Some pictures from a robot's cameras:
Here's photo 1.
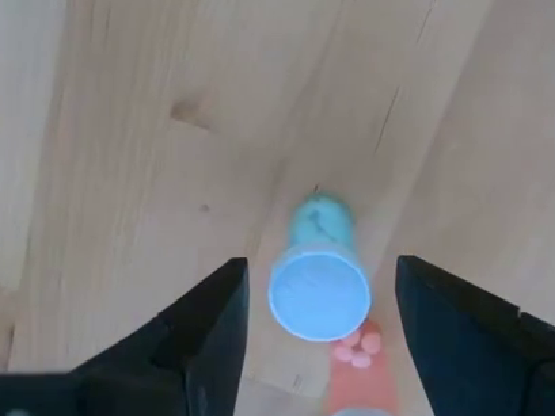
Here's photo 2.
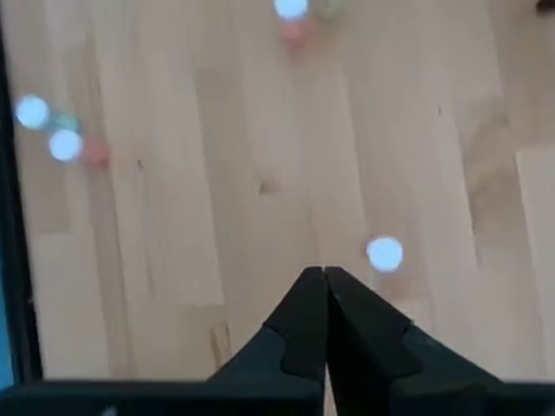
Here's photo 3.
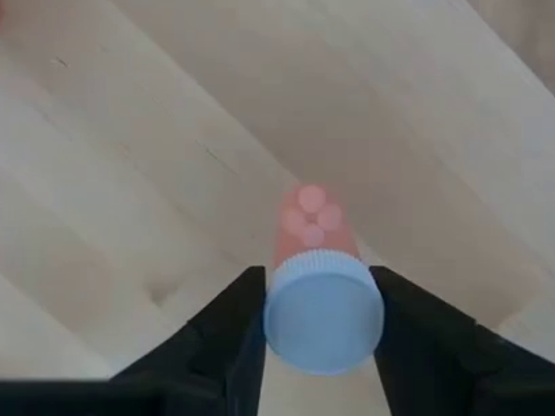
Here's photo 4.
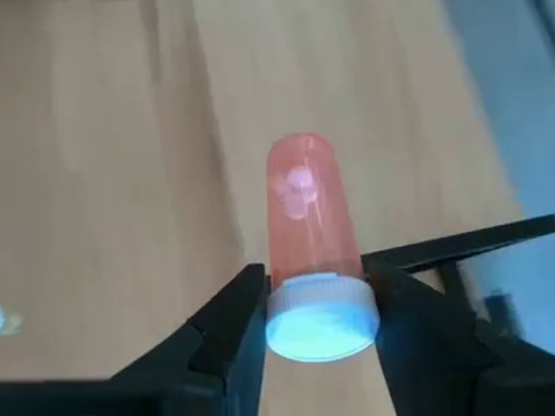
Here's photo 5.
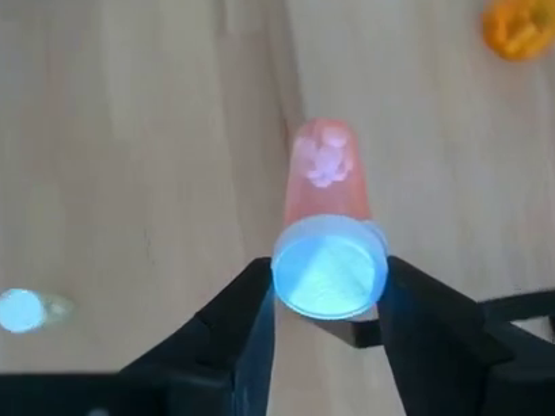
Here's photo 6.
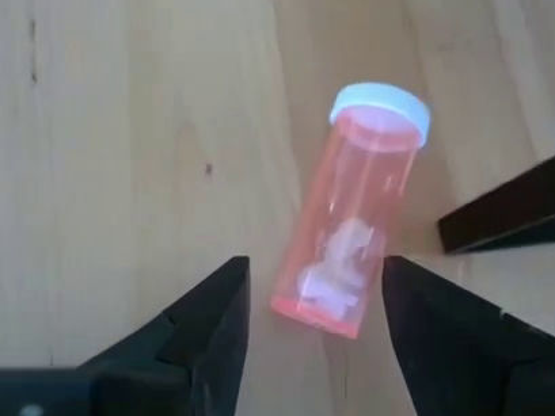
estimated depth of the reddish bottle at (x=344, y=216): 111mm.
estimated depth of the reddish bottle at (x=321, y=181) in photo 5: 126mm.
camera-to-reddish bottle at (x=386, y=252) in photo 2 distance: 340mm.
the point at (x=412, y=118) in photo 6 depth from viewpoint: 113mm.
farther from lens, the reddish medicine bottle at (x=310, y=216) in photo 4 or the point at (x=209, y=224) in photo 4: The point at (x=209, y=224) in photo 4.
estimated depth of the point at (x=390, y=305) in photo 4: 89mm.
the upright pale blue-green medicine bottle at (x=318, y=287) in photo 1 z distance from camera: 109mm.
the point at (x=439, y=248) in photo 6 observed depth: 118mm.
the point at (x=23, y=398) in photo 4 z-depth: 34mm.
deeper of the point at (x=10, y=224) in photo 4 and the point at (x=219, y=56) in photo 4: The point at (x=10, y=224) in photo 4.
